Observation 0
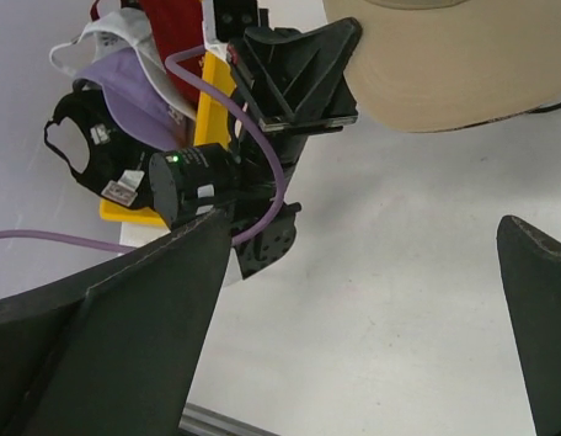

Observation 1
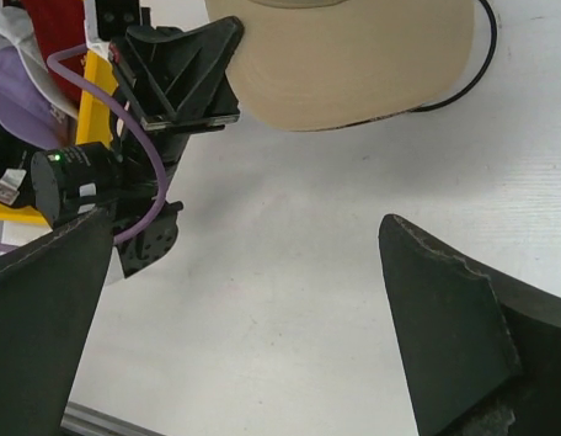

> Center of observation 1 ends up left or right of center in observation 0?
right
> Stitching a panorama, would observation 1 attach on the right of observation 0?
yes
